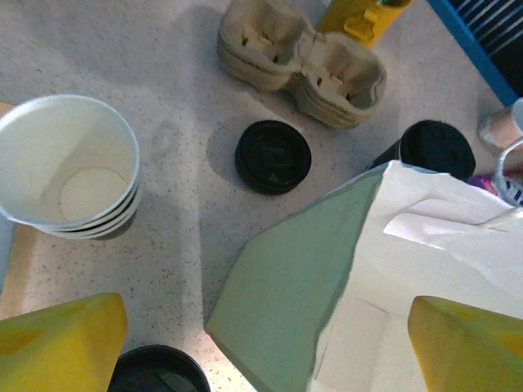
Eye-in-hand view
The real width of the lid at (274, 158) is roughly 8.8 cm.
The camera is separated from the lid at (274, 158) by 39.0 cm.
